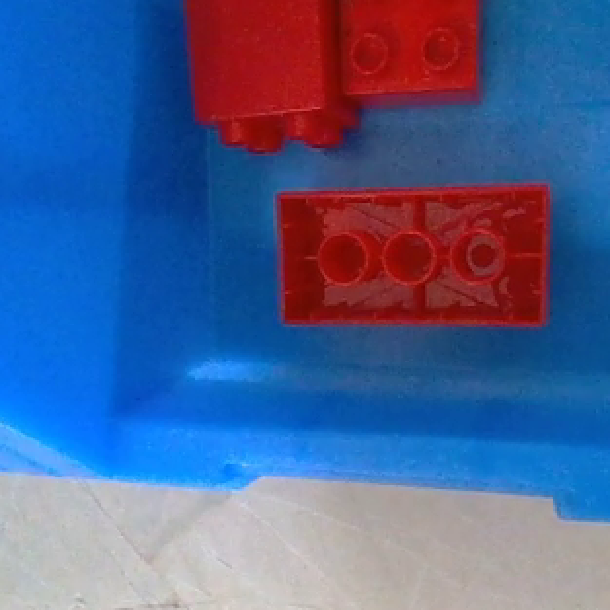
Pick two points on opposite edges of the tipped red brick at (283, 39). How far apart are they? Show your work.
Actual size ~ 3.4 cm
Opposite edges: (189, 52), (335, 33)
Size in the image = sqrt((335 - 189)**2 + (52 - 33)**2) = 147 px
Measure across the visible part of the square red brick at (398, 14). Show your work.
Actual size ~ 3.2 cm
Opposite edges: (340, 14), (480, 14)
Size in the image = 480 - 340 = 140 px
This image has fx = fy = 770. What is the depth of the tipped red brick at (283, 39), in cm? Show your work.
Depth = focal length * actual size / size in the image = 770 * 3.4 / 147 = 17.8 cm
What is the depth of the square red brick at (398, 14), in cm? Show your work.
Depth = focal length * actual size / size in the image = 770 * 3.2 / 140 = 17.6 cm
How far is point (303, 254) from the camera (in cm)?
18.8
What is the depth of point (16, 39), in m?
0.142
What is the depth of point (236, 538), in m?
0.234
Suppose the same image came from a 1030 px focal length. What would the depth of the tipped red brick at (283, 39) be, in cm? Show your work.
Depth = focal length * actual size / size in the image = 1030 * 3.4 / 147 = 23.8 cm
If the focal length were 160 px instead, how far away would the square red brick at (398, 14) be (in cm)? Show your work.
Depth = focal length * actual size / size in the image = 160 * 3.2 / 140 = 3.7 cm
